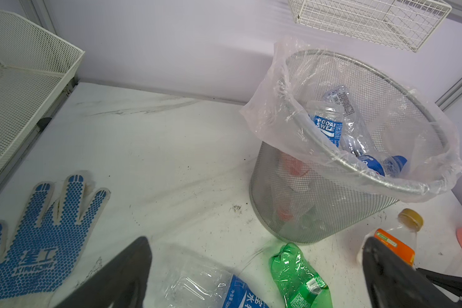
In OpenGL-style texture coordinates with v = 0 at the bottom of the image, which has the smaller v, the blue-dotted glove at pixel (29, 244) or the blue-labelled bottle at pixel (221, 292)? The blue-labelled bottle
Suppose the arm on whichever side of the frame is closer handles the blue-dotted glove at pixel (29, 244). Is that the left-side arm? Yes
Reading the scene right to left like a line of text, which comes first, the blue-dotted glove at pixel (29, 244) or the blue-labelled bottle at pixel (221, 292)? The blue-labelled bottle
